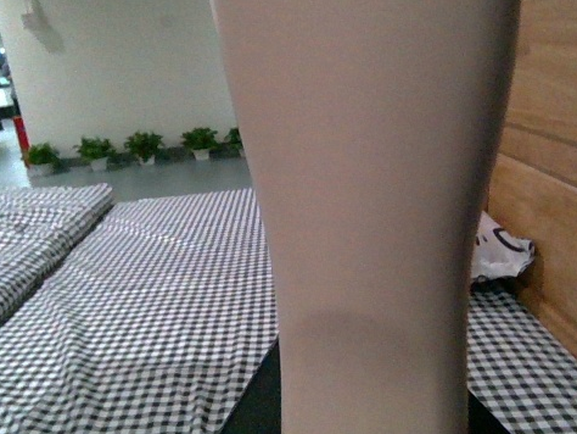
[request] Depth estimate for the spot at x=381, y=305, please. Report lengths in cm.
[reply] 6.6 cm.
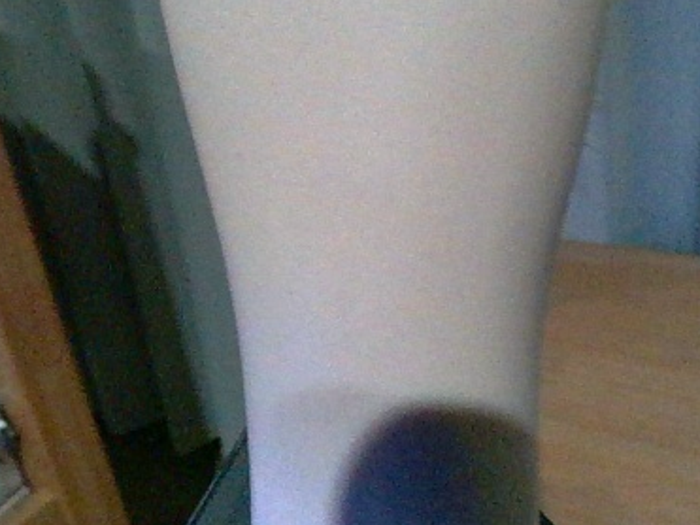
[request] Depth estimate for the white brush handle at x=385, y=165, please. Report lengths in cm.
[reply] 6.5 cm.
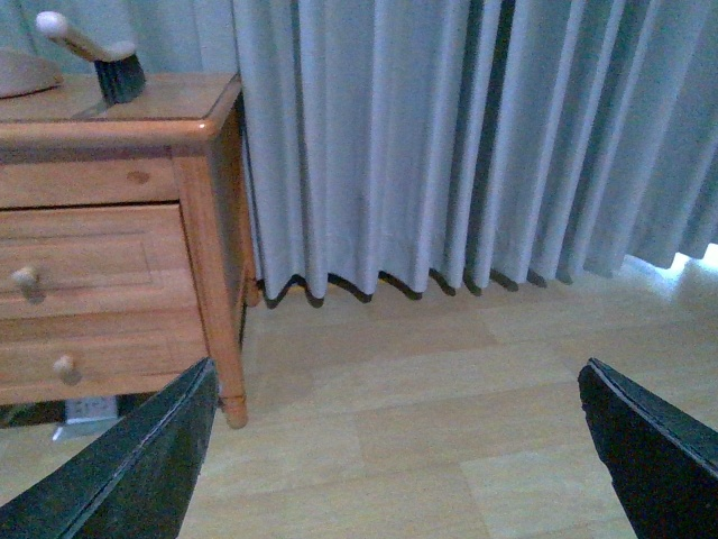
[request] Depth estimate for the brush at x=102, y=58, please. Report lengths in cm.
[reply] 53.1 cm.
